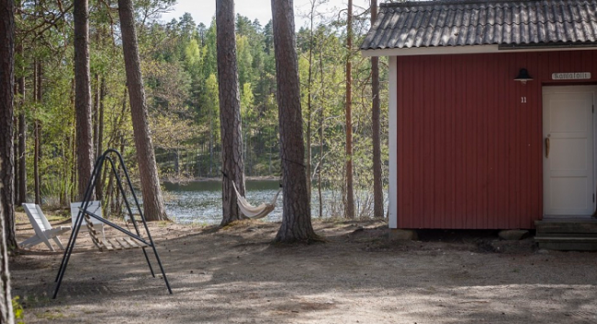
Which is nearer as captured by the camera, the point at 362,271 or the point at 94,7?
the point at 362,271

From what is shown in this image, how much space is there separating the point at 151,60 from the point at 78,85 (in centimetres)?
1080

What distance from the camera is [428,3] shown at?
35.6 feet

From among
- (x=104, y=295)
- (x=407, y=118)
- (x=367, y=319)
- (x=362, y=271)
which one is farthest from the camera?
(x=407, y=118)

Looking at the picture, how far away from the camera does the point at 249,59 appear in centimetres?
6081

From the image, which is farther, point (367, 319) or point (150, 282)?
point (150, 282)

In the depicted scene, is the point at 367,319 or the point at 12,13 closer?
the point at 367,319

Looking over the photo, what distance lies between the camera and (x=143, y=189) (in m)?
14.2

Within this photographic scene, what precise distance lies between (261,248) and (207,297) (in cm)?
348

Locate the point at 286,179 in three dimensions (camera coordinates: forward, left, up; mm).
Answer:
(9898, 180, -260)

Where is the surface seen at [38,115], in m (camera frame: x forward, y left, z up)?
(16.83, 6.42, 1.14)

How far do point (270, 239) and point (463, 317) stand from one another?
527 centimetres

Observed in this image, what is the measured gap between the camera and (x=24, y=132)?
19969 millimetres

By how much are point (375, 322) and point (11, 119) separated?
19.0 feet

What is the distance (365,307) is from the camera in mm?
5945

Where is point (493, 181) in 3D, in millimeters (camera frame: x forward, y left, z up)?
(9633, -2756, -279)

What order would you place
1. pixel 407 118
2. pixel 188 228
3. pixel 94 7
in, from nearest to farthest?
1. pixel 407 118
2. pixel 188 228
3. pixel 94 7

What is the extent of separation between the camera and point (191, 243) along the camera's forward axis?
419 inches

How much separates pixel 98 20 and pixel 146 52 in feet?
22.8

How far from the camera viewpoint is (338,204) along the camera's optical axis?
23.4m

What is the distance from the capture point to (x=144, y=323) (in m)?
5.30

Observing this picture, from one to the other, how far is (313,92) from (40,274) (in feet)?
53.9

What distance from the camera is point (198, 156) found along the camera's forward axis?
177 ft
